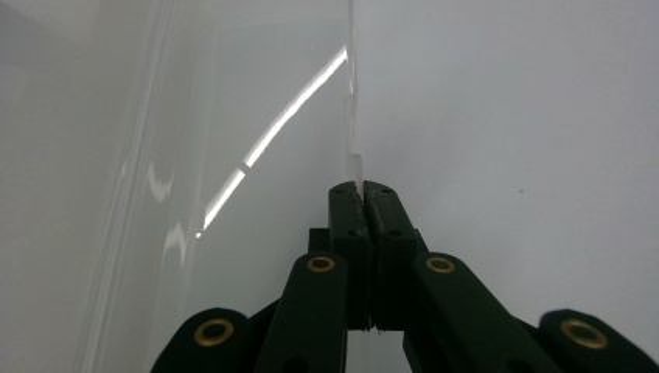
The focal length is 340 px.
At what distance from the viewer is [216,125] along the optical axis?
0.168 meters

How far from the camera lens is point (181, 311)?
5.17 inches

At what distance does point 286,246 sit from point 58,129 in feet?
0.486

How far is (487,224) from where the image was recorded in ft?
0.422

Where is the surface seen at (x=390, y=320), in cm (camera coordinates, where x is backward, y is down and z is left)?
(-8.0, 3.2, -1.4)

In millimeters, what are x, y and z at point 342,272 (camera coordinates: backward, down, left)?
(-68, 17, -3)

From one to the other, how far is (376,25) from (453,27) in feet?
0.122

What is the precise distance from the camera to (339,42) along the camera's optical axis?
0.171 m

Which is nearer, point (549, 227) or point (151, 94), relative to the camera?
point (549, 227)

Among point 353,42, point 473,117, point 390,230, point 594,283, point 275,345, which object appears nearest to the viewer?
point 275,345

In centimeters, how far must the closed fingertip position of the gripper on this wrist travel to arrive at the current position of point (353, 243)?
3.7

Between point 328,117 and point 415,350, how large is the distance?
0.112 m

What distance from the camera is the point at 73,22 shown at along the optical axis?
0.683 ft

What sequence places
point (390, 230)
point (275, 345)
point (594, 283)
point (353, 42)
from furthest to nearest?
point (353, 42), point (594, 283), point (390, 230), point (275, 345)

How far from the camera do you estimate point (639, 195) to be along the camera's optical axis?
0.125 metres

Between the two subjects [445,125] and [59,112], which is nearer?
[445,125]

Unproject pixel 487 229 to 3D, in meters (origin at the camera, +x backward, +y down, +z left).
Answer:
(-0.128, 0.016, -0.060)

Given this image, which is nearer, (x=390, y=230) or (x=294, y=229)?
(x=390, y=230)

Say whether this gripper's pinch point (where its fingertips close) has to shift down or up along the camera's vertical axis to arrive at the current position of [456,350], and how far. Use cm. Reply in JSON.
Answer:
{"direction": "down", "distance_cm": 1.9}

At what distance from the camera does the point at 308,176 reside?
152mm

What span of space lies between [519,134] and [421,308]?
0.345 ft

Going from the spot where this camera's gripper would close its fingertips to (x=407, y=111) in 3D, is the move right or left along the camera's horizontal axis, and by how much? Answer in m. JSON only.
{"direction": "right", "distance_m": 0.025}

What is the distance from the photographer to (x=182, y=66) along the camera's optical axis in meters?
0.182

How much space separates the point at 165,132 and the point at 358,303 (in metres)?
0.142

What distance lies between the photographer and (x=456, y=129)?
0.474 ft

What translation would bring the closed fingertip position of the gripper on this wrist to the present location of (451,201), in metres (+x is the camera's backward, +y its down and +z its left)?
(-0.020, -0.002, -0.039)
